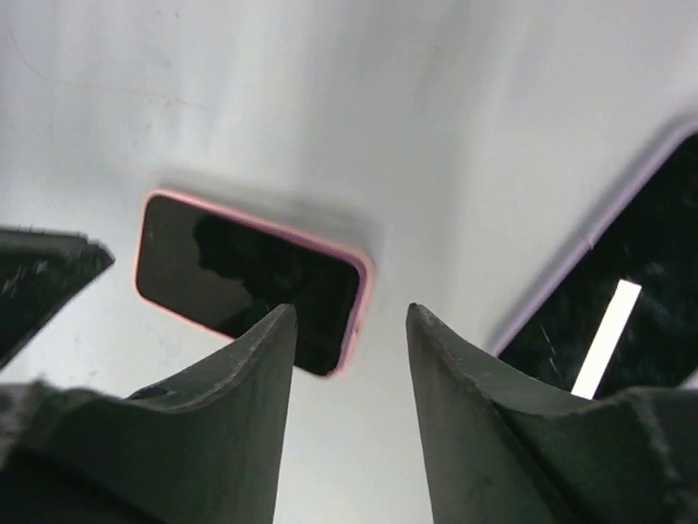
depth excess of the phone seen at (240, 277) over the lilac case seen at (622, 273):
56 mm
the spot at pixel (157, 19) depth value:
256 mm
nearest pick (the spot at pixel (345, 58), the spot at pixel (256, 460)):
The spot at pixel (256, 460)
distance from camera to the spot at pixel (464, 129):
214 mm
